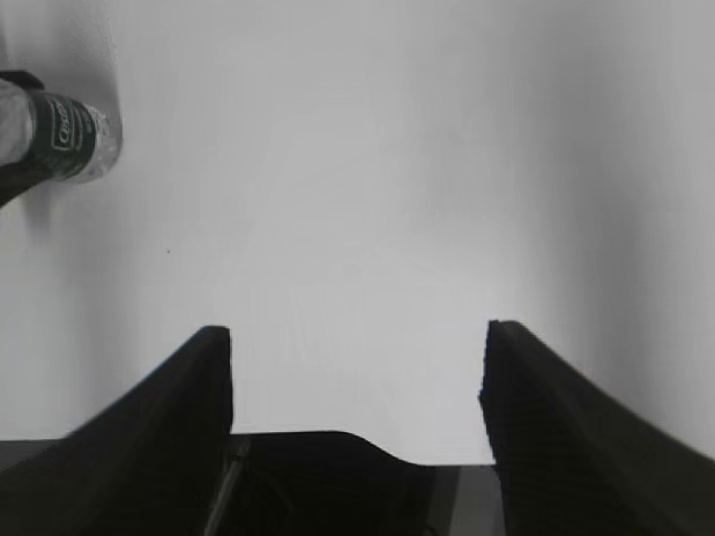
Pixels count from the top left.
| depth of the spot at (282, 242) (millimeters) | 412 |
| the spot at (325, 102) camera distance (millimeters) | 395 |
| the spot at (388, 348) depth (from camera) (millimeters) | 398 |
